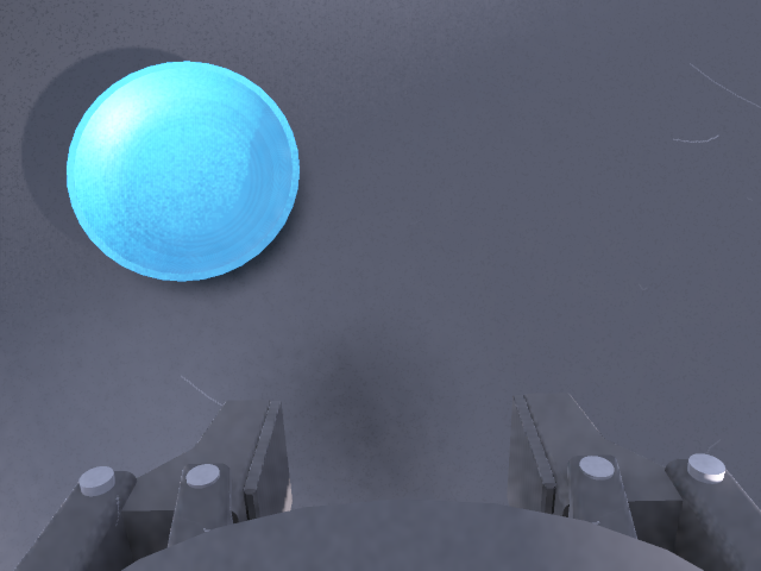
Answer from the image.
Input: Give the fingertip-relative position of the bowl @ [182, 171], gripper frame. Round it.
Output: left by 4 inches, up by 0 inches, forward by 7 inches
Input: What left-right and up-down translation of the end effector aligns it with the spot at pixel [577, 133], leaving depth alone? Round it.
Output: right by 4 inches, up by 1 inch
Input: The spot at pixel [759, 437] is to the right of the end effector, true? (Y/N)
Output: Y
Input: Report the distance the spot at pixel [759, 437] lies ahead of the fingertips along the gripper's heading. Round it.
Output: 6 inches
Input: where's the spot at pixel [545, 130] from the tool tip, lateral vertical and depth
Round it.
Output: right by 3 inches, up by 1 inch, forward by 8 inches
